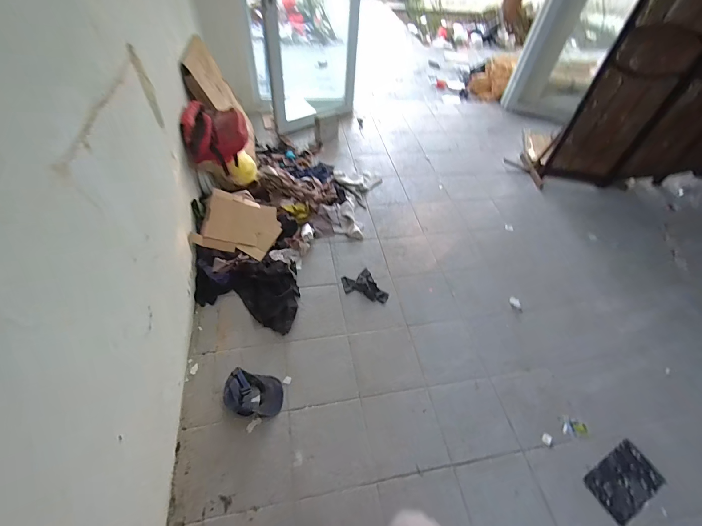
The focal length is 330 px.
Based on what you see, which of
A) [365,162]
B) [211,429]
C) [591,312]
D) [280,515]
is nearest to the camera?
[280,515]

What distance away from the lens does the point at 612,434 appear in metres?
1.28

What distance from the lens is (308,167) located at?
2.18m

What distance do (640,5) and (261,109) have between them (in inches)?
92.34

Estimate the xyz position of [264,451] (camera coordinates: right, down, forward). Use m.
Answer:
(-0.315, 0.683, 1.176)

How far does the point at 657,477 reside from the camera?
118.4cm

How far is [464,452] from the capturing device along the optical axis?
1.23 metres

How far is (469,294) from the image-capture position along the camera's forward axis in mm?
1640

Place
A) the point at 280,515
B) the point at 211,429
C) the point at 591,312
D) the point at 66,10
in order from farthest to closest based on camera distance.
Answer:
the point at 591,312
the point at 211,429
the point at 280,515
the point at 66,10

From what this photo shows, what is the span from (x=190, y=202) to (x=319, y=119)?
115.0cm

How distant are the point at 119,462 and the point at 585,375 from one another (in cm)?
170.3

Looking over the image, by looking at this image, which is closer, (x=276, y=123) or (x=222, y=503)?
(x=222, y=503)

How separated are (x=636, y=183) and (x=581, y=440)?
5.788 feet

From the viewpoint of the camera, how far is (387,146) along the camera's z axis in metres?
2.42

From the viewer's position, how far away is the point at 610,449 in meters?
1.25

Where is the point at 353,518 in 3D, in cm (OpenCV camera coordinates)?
(1.0, 85.3, 108.4)

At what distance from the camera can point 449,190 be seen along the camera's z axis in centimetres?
212.9

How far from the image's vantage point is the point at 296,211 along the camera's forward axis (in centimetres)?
185.2

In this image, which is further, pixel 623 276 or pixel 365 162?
pixel 365 162

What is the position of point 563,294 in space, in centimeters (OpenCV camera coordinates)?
(105.8, 15.6, 161.5)

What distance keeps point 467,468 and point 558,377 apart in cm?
56.4

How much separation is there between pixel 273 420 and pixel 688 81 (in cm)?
265.8

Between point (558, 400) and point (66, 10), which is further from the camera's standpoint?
point (558, 400)
